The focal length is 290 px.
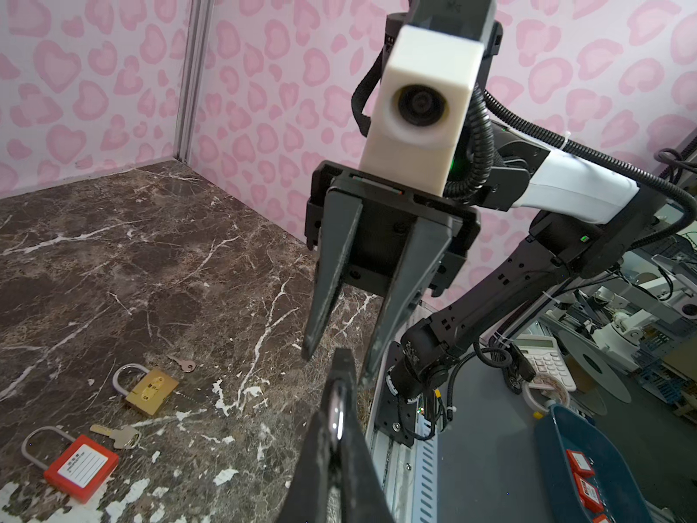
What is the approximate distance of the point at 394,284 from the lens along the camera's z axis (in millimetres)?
141

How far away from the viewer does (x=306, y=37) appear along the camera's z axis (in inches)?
25.71

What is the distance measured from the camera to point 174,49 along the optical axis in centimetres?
66.3

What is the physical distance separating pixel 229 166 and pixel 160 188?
0.219 m

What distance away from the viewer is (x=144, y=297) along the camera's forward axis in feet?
1.492

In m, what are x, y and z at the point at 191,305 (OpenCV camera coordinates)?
(-0.268, 0.070, 0.484)

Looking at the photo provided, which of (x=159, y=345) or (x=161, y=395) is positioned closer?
(x=161, y=395)

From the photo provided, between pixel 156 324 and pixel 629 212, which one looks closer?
pixel 629 212

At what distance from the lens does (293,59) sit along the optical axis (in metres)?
0.678

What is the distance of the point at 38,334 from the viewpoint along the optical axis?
13.74 inches

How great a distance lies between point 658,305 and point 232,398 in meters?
0.897

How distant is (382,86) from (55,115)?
2.289 ft

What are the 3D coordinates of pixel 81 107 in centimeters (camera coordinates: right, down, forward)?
(-52.0, -28.0, 53.8)

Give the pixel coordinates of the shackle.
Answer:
(336, 408)

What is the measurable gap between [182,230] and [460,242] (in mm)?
592

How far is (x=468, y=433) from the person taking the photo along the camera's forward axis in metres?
0.570

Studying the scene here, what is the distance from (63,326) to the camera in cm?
37.0

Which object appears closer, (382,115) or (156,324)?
(382,115)

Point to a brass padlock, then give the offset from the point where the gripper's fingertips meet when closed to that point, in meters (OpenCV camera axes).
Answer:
(148, 391), offset (-0.244, 0.101, 0.258)

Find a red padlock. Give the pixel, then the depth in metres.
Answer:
(79, 466), 0.274 metres
